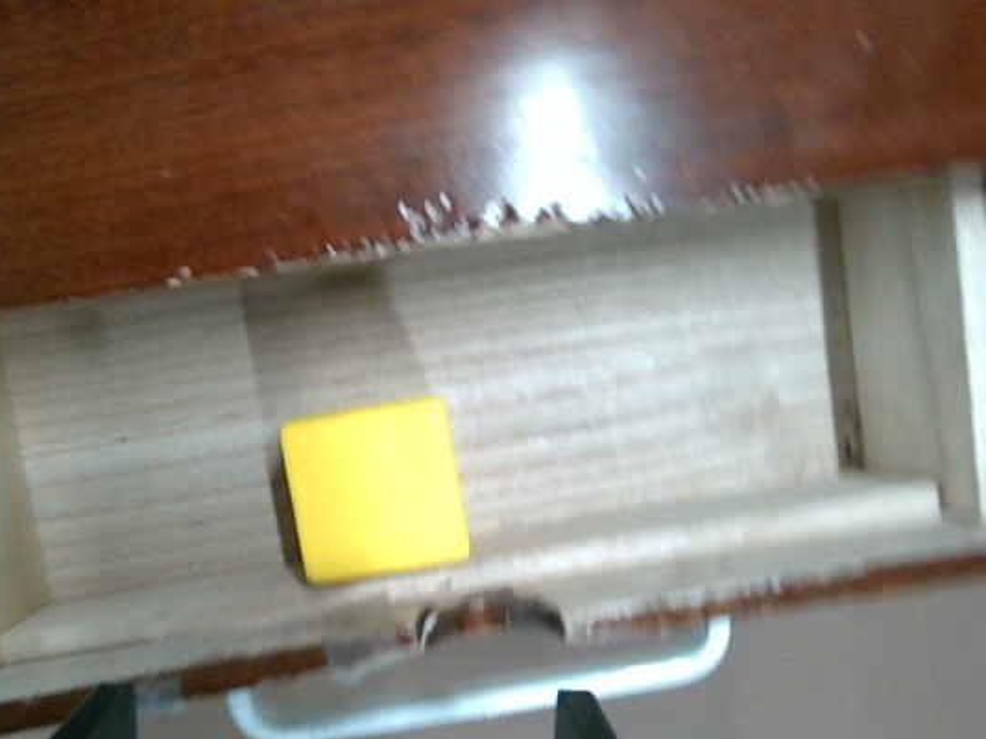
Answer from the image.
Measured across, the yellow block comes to 0.05 m.
